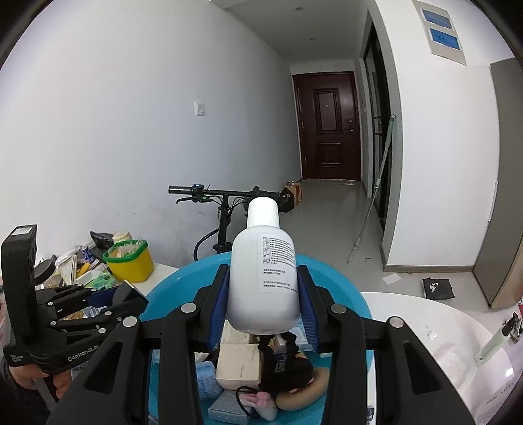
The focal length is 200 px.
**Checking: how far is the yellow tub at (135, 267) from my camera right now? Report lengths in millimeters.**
around 441 millimeters

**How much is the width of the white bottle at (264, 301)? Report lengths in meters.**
around 0.038 meters

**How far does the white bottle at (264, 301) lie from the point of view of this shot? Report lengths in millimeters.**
around 95 millimeters

